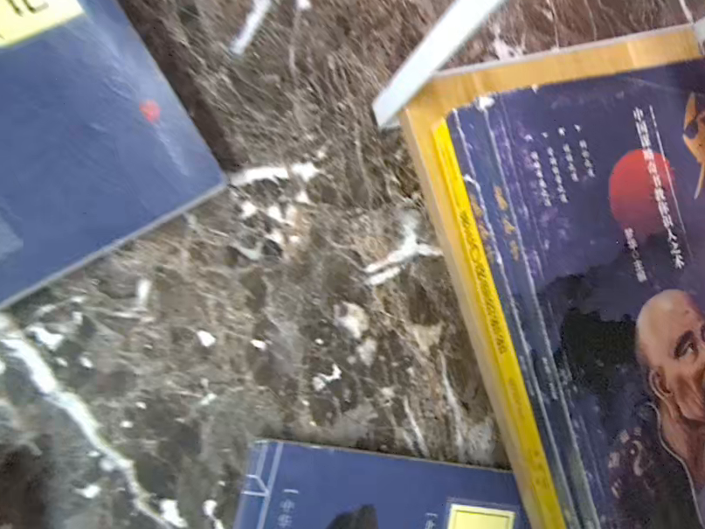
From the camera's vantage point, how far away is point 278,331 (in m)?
0.27

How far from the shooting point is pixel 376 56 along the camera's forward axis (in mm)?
297

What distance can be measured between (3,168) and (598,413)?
23.5 cm

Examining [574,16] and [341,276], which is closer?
[341,276]

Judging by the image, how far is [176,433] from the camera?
0.26m

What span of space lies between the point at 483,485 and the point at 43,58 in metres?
0.24

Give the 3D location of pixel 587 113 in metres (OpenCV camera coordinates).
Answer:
(0.098, -0.059, 0.228)

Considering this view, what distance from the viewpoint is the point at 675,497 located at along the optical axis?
21.9 centimetres

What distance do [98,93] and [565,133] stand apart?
0.18 m

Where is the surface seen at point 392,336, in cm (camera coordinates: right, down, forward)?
(2.1, 3.1, 28.3)

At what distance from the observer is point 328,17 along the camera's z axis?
294 millimetres

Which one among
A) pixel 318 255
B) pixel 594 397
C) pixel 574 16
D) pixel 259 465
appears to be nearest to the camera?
pixel 594 397

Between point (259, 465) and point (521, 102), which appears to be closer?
point (521, 102)

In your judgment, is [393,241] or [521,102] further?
[393,241]

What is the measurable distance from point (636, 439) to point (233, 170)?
199 mm

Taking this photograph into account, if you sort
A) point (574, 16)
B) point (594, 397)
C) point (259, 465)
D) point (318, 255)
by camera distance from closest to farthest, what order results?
point (594, 397), point (259, 465), point (318, 255), point (574, 16)

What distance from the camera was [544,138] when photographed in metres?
0.22

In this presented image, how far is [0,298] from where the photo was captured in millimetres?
246

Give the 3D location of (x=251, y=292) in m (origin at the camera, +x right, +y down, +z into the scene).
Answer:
(-0.039, 0.010, 0.273)

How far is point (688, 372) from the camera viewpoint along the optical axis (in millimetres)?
226

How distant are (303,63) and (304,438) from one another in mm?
159

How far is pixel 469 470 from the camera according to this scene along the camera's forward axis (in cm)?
27.2

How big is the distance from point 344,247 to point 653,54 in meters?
0.20
